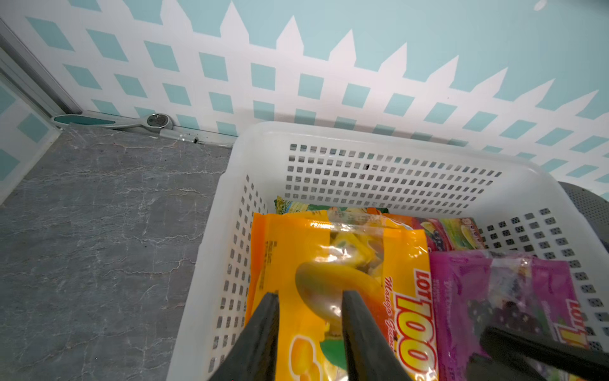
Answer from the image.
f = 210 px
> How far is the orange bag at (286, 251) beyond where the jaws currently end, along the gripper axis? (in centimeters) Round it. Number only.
7
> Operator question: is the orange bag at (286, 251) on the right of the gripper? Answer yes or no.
no
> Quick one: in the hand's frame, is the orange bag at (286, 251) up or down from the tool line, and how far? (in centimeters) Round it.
down by 4
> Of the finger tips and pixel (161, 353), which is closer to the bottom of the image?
pixel (161, 353)
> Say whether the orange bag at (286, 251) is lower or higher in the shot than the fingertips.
higher
